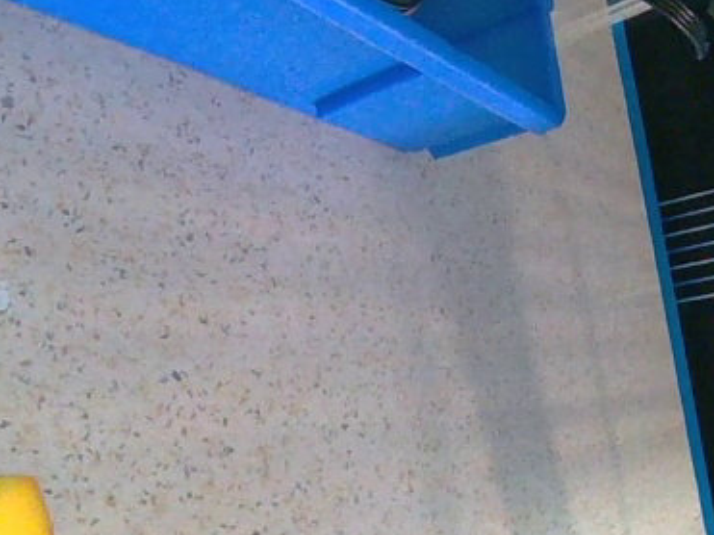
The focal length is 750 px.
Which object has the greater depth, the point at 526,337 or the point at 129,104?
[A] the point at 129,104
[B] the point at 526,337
[B]
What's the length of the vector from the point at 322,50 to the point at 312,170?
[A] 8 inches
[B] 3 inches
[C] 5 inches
[B]
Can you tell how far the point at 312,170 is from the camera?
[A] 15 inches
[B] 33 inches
[A]
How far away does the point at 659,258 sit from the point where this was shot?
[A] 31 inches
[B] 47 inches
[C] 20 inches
[A]
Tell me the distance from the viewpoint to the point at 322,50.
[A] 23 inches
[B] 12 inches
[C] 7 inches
[B]
